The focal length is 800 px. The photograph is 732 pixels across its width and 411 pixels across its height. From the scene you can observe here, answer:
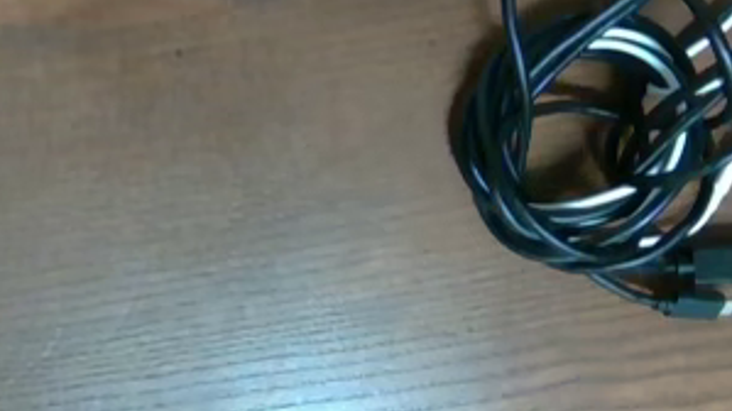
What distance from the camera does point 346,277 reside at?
11.23 inches

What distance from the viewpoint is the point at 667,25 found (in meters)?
0.30

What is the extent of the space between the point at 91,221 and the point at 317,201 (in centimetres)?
7.8

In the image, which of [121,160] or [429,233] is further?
[429,233]

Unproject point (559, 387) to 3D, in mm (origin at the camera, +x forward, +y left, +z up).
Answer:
(304, -72, -69)

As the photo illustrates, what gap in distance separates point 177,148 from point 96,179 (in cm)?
2.9

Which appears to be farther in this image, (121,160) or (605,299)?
(605,299)

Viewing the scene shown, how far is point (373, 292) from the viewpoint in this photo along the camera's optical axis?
0.29 meters

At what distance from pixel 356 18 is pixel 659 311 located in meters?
0.16

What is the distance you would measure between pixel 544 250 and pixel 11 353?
0.19 metres

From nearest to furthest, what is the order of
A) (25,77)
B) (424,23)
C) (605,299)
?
(25,77)
(424,23)
(605,299)

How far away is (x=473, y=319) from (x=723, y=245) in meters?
0.10

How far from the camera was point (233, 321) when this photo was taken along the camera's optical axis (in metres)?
0.28

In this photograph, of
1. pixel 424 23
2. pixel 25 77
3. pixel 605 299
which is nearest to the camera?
pixel 25 77

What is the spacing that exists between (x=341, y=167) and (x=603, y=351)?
122mm

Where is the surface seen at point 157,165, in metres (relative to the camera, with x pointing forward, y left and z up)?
(0.270, 0.072, 0.014)

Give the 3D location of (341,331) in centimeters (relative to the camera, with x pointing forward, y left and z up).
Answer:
(28.6, 0.9, -4.5)

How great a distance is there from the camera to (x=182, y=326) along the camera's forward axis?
0.28m

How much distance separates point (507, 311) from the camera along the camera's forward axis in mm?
298

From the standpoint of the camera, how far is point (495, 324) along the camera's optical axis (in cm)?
29.7

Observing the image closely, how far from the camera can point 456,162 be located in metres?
0.29

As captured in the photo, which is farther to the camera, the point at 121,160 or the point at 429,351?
the point at 429,351

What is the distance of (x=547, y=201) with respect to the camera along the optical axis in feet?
0.98
